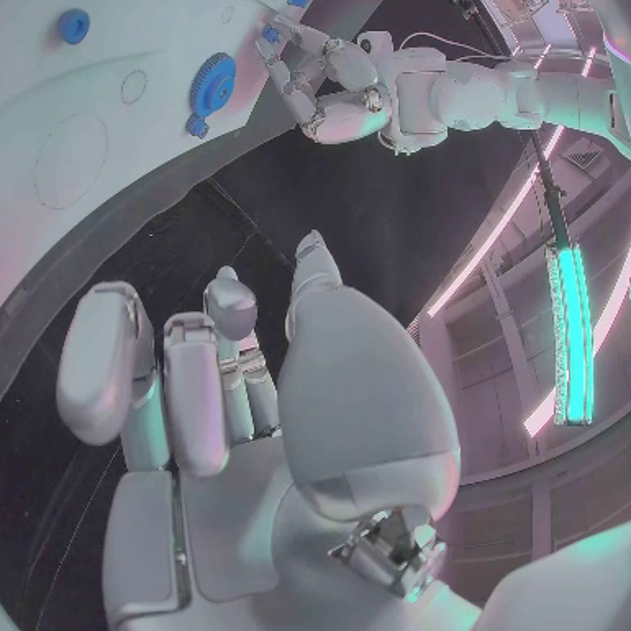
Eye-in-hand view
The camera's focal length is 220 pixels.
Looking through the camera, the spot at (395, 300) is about 1.226 m away.
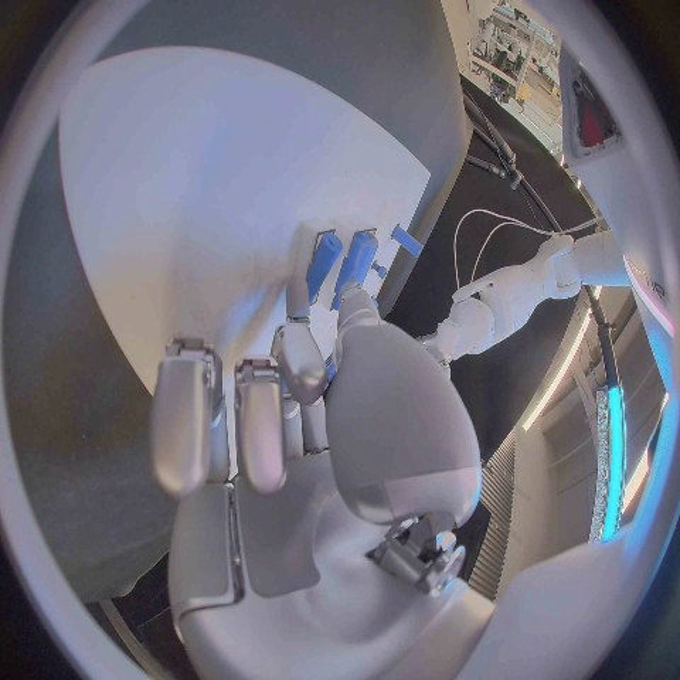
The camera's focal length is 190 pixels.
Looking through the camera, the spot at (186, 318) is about 0.076 m away.
